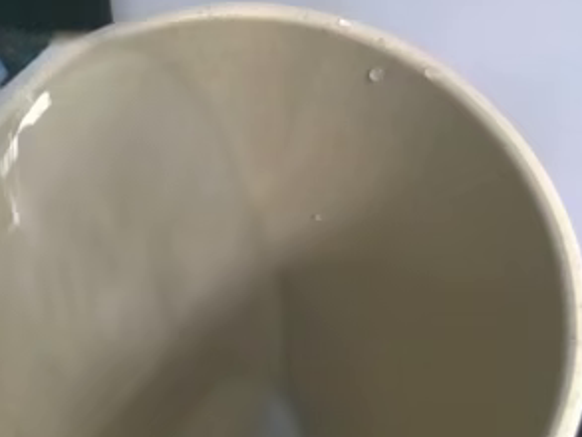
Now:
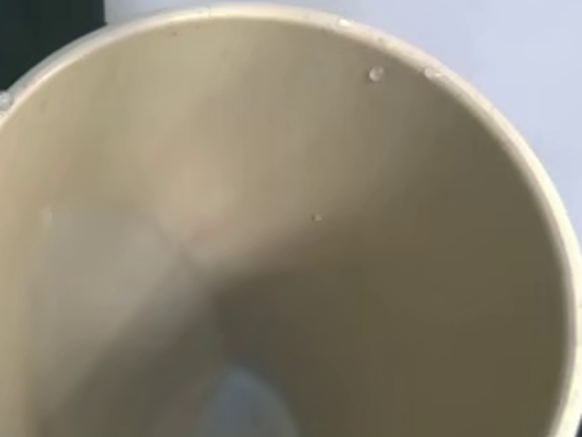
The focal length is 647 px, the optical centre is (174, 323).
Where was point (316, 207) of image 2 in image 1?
moved
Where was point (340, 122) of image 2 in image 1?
moved
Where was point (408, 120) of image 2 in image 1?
on the gripper
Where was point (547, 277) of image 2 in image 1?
on the gripper
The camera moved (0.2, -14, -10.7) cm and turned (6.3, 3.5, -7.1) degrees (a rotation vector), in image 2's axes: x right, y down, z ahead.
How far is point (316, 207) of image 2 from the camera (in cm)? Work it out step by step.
In image 1: it moved, so can't triangulate
Depth ≈ 11.1 cm
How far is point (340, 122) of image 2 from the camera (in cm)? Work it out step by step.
In image 1: it moved, so can't triangulate
Depth ≈ 9.7 cm
